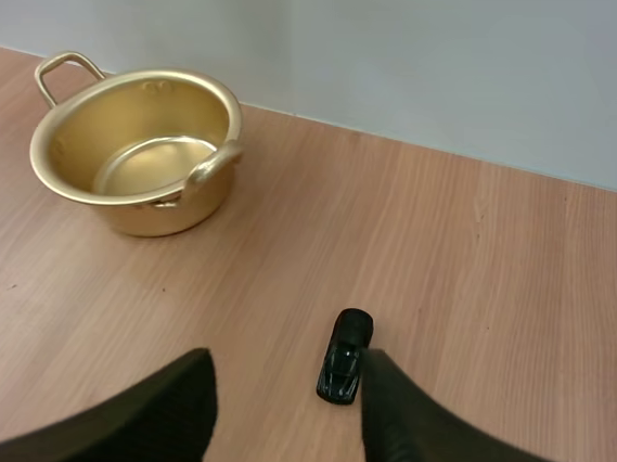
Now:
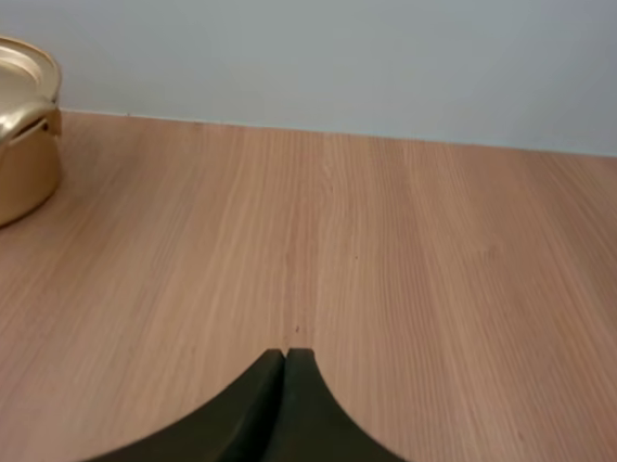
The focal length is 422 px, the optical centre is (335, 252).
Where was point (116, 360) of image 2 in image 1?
[260, 385]
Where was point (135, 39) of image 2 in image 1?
[314, 52]
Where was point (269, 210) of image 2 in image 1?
[411, 253]
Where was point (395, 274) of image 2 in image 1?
[524, 357]
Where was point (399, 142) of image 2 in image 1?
[565, 186]
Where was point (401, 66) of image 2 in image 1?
[592, 112]
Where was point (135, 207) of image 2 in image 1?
[290, 227]
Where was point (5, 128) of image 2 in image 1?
[206, 171]
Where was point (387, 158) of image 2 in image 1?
[546, 207]
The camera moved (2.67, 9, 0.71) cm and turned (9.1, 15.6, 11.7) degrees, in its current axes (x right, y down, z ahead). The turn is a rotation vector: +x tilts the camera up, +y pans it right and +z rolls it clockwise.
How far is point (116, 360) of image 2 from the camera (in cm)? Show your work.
Match in image 1: (260, 385)
Lens distortion: small
Corrected for the turn = (260, 385) rotated by (-9.1, -15.6, -11.7) degrees = (164, 506)
Parallax in y = 506 - 360 = 146 px
Pixels from centre = 506 - 252 = 254 px
Depth = (focal length × move down - pixels from centre × move ahead) / parallax = (422 × 9 - 254 × 0.71) / 146 = (3798 - 180.34) / 146 = 3617.66 / 146 = 24.8 cm
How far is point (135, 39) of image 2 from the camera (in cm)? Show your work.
Match in image 1: (314, 52)
Lens distortion: small
Corrected for the turn = (314, 52) rotated by (-9.1, -15.6, -11.7) degrees = (165, 139)
Parallax in y = 139 - 39 = 100 px
Pixels from centre = 139 - 252 = -113 px
Depth = (focal length × move down - pixels from centre × move ahead) / parallax = (422 × 9 - (-113) × 0.71) / 100 = (3798 - (-80.23)) / 100 = 3878.23 / 100 = 38.8 cm
